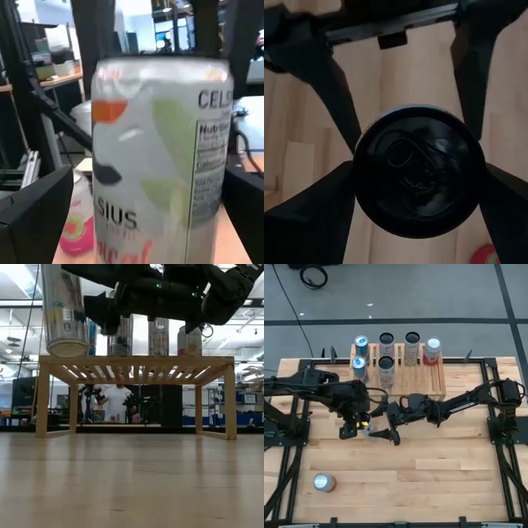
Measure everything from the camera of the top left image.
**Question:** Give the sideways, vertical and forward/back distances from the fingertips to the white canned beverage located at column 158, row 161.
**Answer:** The fingertips will meet the white canned beverage located at column 158, row 161 after a gripper-frame move of 0 inches right, 1 inch up and 1 inch back.

